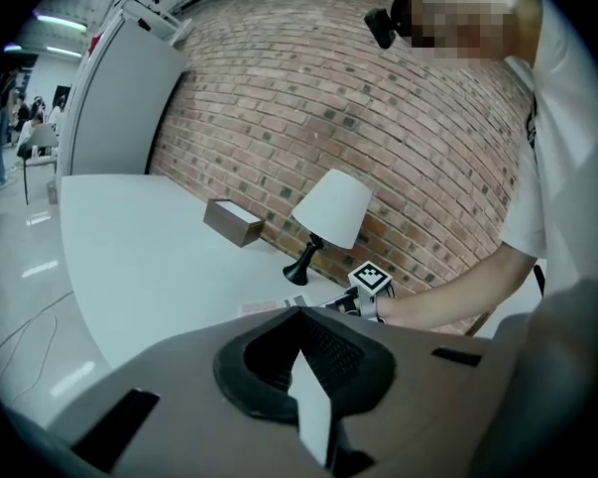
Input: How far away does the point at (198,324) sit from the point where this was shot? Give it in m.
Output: 0.225 metres
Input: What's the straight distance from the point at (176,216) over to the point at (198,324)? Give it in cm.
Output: 42.1 centimetres
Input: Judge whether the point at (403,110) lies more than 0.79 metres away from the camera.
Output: nope
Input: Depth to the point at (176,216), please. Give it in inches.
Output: 17.8 inches
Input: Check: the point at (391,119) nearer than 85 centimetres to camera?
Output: yep
